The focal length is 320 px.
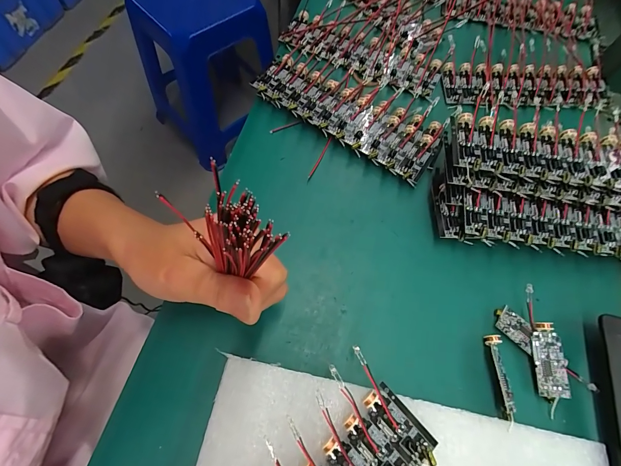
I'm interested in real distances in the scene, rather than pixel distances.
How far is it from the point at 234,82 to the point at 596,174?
4.563ft

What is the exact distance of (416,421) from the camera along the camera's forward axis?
0.582ft

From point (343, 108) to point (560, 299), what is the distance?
0.704ft

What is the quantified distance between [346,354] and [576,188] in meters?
0.196

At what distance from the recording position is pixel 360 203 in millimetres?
246

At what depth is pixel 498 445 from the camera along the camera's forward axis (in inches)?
6.98

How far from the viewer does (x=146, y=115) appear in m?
1.716

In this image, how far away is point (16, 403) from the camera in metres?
0.175

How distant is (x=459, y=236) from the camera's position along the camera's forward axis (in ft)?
0.748

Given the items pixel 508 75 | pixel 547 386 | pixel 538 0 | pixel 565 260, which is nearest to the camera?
pixel 547 386

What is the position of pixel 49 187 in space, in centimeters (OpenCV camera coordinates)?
(-19.7, -3.4, 24.4)

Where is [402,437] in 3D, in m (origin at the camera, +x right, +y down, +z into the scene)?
(0.049, 0.110, 0.174)

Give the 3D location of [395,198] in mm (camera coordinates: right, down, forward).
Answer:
(66, -27, 249)

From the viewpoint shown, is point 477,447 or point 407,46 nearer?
point 477,447

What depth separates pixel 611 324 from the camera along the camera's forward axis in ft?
0.668

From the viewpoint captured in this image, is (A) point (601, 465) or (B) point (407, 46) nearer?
(A) point (601, 465)

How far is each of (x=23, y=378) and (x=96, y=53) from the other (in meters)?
1.884

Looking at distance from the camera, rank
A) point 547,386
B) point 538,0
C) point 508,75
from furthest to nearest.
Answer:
point 538,0 → point 508,75 → point 547,386

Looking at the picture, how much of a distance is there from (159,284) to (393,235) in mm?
159

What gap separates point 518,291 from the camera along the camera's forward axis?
0.715ft

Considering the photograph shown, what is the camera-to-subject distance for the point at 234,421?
17.6 centimetres

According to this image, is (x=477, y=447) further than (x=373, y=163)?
No

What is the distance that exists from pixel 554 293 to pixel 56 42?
1981 mm
